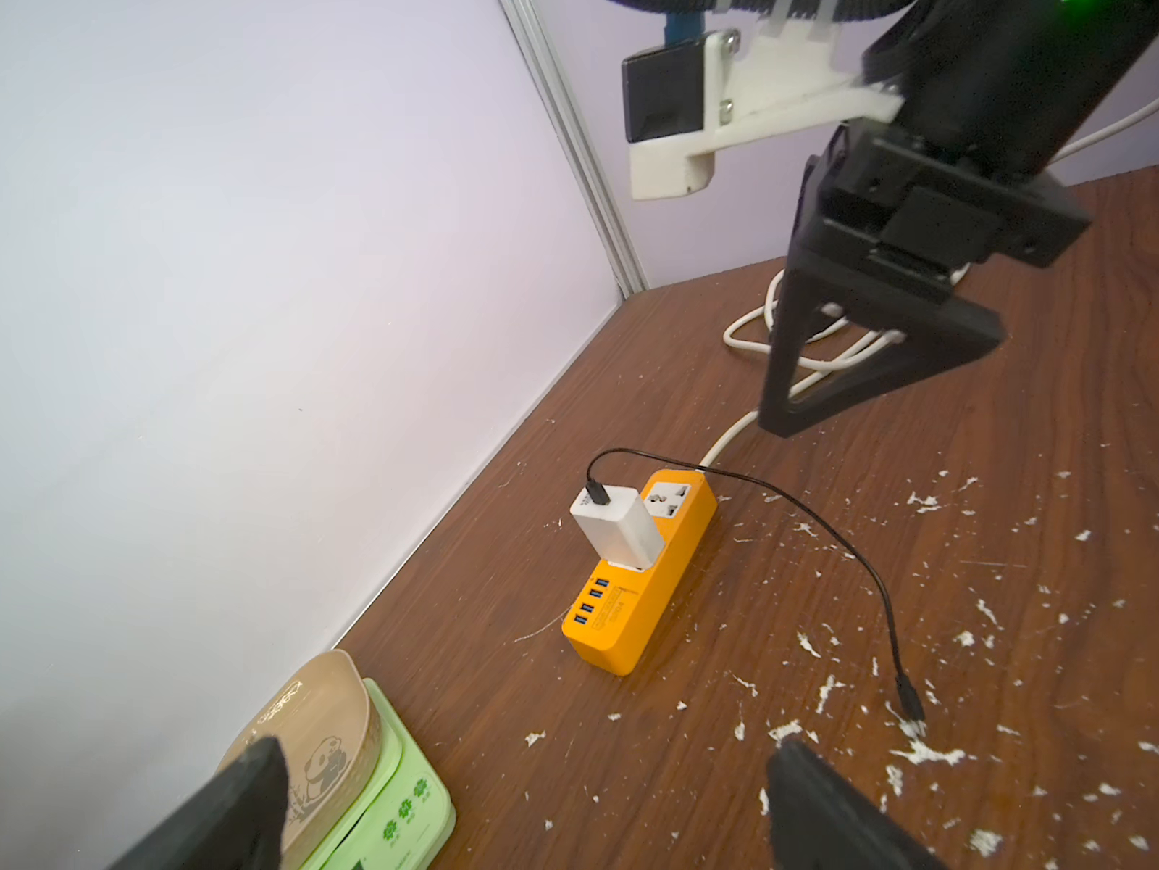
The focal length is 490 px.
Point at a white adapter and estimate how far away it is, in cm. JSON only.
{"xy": [619, 527], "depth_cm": 33.2}
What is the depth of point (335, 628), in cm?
58.9
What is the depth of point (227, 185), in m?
0.47
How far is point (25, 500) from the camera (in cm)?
41.3
